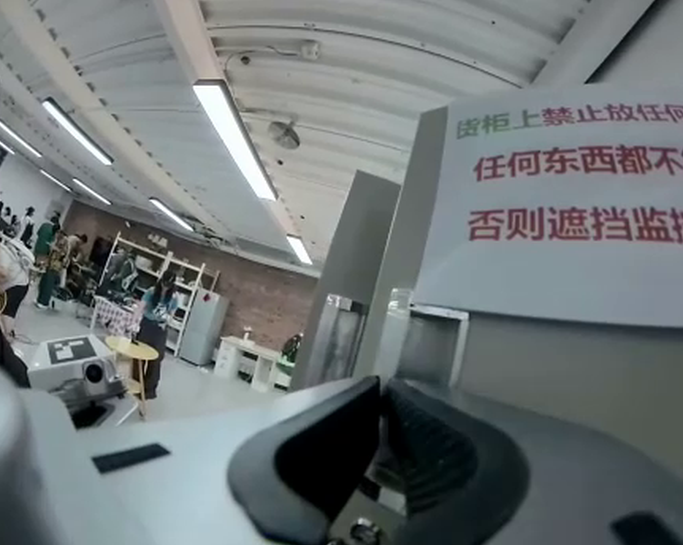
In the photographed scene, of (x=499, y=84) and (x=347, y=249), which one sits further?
(x=499, y=84)

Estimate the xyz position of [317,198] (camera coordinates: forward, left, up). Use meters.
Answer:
(2.602, 0.276, 0.805)

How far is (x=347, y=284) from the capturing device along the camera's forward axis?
238 millimetres

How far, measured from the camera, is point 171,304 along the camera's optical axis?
271.0 centimetres

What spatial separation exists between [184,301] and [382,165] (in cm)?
466.4

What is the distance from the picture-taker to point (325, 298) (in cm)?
23.4

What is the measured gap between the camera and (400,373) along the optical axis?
107 mm

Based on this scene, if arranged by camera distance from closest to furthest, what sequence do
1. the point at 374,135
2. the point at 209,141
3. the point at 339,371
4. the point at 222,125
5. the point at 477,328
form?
the point at 477,328 < the point at 339,371 < the point at 222,125 < the point at 374,135 < the point at 209,141

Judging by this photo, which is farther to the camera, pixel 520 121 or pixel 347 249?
pixel 347 249

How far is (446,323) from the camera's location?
4.00 inches

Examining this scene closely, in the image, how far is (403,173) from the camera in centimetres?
175.4

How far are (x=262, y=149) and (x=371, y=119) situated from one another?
1.12 metres

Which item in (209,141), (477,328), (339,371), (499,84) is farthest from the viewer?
(209,141)

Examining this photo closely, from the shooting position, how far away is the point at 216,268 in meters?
4.90

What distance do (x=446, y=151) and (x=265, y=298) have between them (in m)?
4.89

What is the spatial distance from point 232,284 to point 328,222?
2.82m

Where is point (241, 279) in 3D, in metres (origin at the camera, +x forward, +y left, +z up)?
(4.823, 2.009, -0.149)

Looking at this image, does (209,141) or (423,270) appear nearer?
(423,270)

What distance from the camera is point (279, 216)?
3.04 metres

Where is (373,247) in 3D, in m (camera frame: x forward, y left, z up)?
(0.247, -0.032, 0.026)

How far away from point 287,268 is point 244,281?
0.98 meters

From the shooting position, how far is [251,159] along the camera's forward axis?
1.56 metres

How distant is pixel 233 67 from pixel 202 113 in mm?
673
